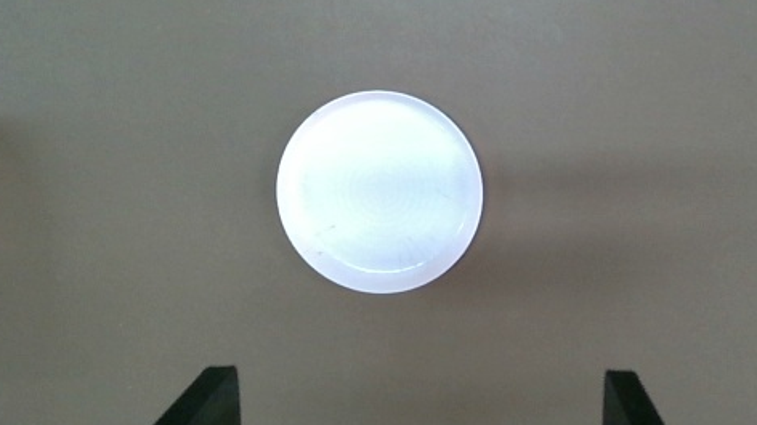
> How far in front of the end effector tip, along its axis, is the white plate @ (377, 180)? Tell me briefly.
411 mm forward.
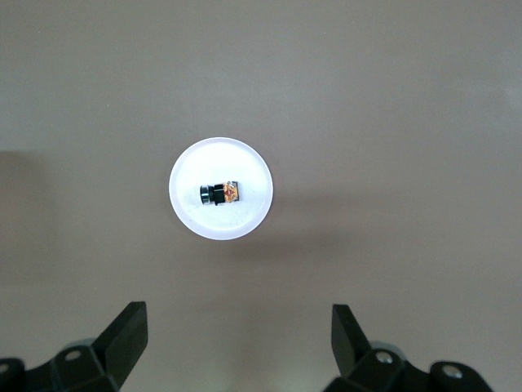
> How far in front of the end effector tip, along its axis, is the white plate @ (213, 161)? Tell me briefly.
421 mm forward.
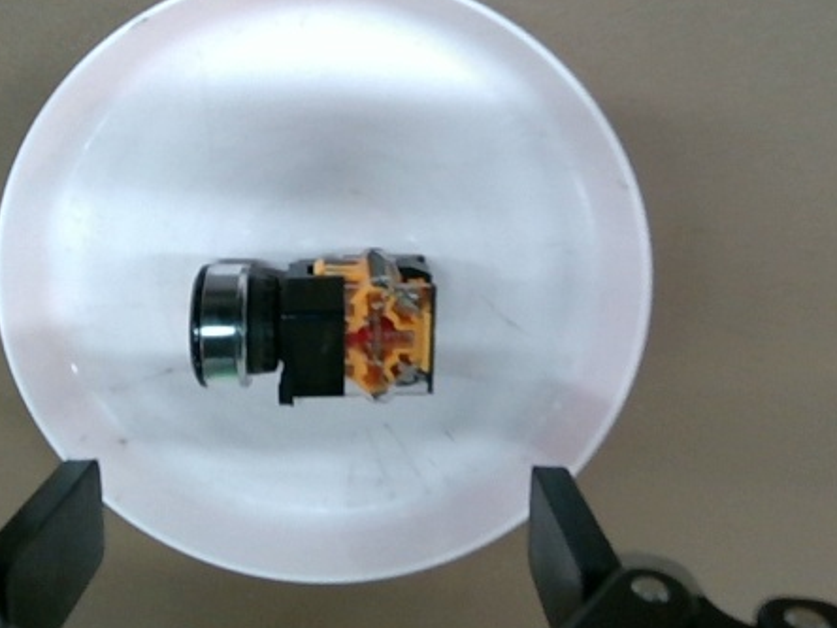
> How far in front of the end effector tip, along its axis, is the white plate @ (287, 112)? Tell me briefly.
55 mm forward.
